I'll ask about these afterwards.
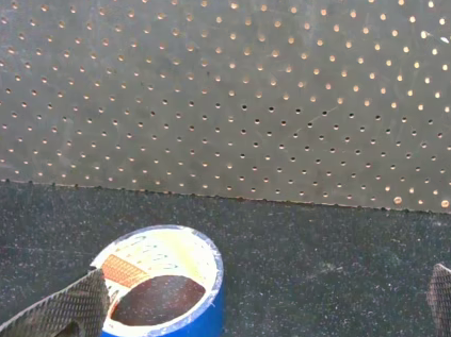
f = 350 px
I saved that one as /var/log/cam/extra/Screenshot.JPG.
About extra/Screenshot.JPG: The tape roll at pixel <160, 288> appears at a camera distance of 28.4 cm.
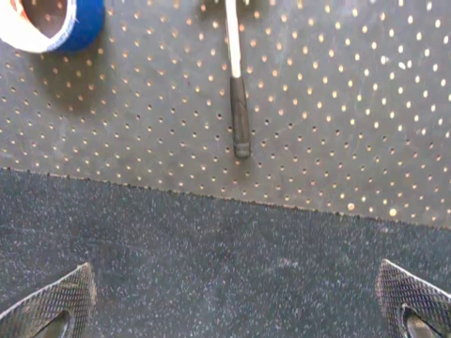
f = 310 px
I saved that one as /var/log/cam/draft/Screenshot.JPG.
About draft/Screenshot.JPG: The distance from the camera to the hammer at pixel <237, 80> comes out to 31.2 cm.
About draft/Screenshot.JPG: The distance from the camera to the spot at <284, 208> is 37.4 cm.
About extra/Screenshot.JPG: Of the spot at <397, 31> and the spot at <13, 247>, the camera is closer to the spot at <397, 31>.
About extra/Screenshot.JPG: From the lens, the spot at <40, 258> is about 31.7 cm away.
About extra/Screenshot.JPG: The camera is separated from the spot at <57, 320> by 8.0 cm.
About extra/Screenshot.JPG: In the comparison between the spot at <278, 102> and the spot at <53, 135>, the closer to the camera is the spot at <278, 102>.
